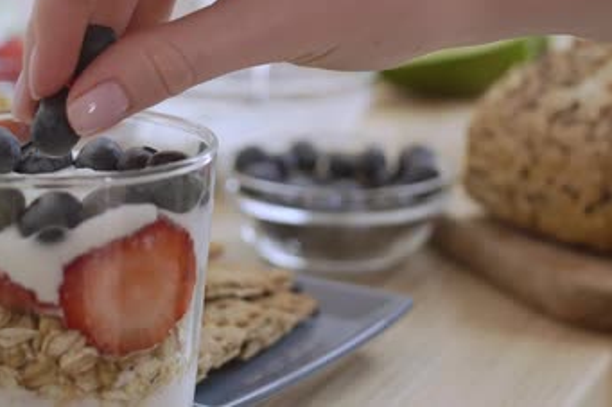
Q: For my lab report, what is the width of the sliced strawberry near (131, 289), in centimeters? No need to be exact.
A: 3 centimeters.
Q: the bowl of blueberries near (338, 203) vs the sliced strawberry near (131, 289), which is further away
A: The bowl of blueberries.
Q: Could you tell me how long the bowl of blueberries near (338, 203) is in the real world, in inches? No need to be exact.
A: 3 inches.
